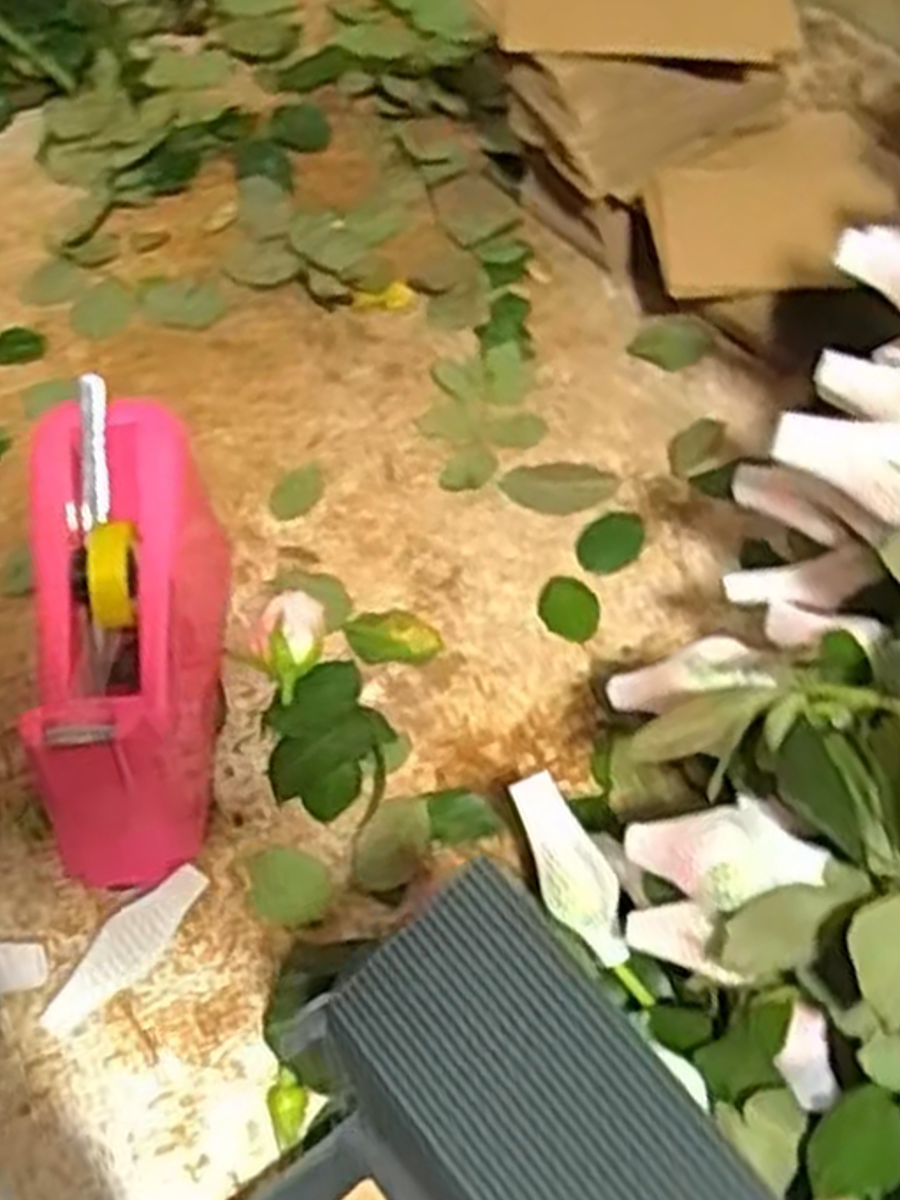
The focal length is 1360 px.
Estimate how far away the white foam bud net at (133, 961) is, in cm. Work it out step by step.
Opposite edges: (196, 867), (51, 1036)
True span: about 9.6 cm
Span in pixels = sqrt((196 - 51)^2 + (1036 - 867)^2) = 223 px
Depth = focal length * true span / span in pixels = 1360 * 9.6 / 223 = 58.5 cm
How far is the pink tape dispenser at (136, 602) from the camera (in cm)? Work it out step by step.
Opposite edges: (133, 397), (117, 892)
True span: about 22.6 cm
Span in pixels = sqrt((133 - 117)^2 + (892 - 397)^2) = 495 px
Depth = focal length * true span / span in pixels = 1360 * 22.6 / 495 = 62.1 cm
